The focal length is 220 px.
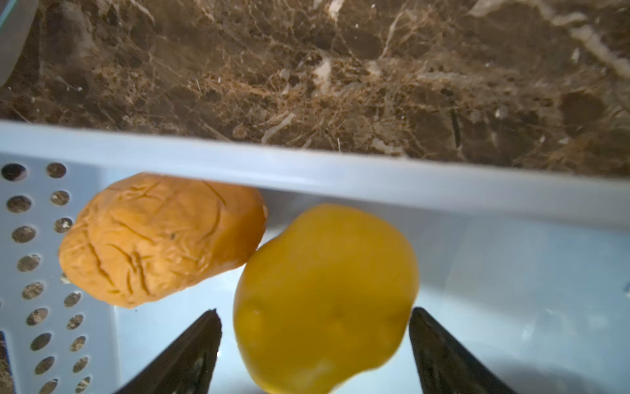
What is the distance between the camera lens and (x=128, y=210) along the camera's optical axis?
3.24 inches

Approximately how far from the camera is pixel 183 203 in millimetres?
84

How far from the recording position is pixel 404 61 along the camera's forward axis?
0.341 ft

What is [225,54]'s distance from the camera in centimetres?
11.8

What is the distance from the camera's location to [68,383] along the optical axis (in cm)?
13.6

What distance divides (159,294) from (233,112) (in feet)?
0.29

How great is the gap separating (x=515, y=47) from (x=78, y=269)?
0.652ft

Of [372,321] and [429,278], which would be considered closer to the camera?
[372,321]

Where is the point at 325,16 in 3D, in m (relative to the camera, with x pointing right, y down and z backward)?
(0.006, -0.081, -0.107)

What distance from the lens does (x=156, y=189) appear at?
0.281 feet

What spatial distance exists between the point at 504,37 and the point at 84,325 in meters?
0.27

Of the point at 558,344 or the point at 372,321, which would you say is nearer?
the point at 372,321

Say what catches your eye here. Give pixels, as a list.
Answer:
- basket (307, 170)

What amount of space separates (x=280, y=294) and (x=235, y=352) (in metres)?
0.10

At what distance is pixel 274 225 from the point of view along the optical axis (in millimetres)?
127

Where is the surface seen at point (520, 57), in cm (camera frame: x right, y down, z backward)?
(9.0, -5.6, -9.6)

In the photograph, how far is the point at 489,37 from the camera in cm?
9.6
